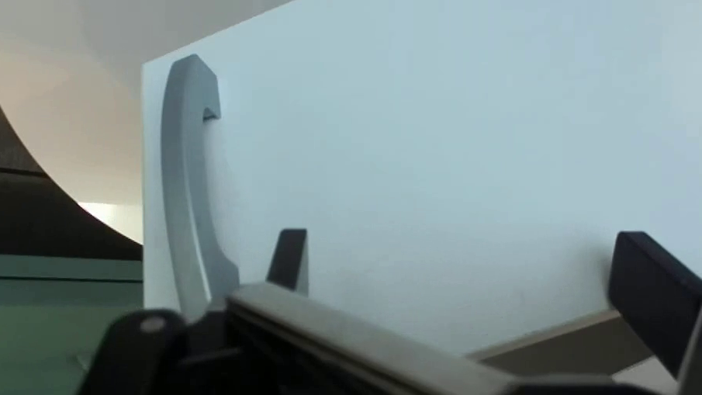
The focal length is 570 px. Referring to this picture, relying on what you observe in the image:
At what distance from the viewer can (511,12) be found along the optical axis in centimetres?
22.9

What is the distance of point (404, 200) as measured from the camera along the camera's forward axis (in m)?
0.208

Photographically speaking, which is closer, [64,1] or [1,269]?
[64,1]

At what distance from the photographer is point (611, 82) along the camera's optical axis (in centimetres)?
20.2

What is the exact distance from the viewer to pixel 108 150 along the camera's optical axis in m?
0.586

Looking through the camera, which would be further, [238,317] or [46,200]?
[46,200]

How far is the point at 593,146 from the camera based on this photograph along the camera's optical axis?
19.4 cm

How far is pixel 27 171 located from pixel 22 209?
7.96 inches

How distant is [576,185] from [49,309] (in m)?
1.704

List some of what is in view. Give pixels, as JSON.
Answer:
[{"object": "handle", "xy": [178, 176]}]

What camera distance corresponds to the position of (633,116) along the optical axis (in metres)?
0.194

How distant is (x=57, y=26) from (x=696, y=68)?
1.462ft

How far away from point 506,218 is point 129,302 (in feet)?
5.736

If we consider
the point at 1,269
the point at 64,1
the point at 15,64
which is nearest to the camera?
the point at 64,1

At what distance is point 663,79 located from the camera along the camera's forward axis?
0.197 metres

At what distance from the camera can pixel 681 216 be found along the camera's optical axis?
176 millimetres

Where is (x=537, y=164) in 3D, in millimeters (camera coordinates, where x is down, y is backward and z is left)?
(-12, -198, -65)

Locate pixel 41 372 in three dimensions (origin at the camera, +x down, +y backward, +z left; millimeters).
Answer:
(556, -1846, 984)
